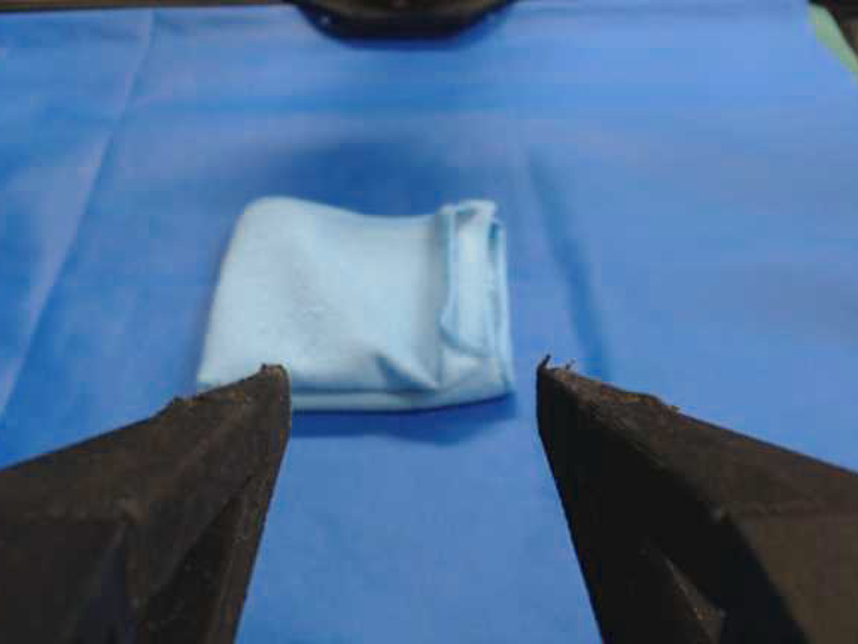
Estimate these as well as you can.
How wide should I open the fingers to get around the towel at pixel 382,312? 14.4 cm.
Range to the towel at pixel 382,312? 44.8 cm.
